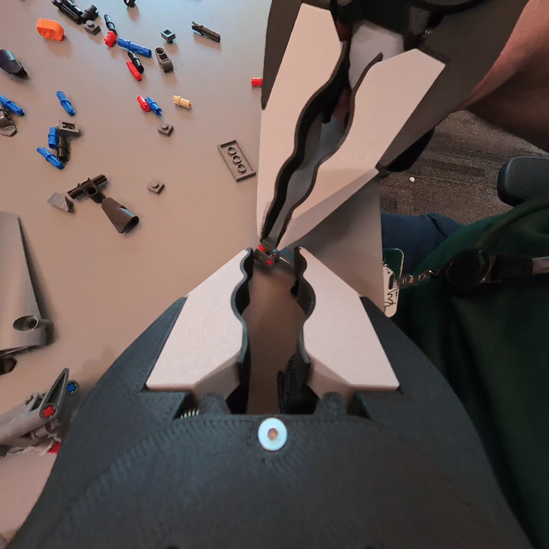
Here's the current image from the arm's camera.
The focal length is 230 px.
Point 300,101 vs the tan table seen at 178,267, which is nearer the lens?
point 300,101
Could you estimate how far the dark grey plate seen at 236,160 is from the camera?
17.0cm
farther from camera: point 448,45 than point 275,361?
nope
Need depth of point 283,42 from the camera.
10.1cm
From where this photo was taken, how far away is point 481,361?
12.6cm
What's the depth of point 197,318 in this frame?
8.4cm
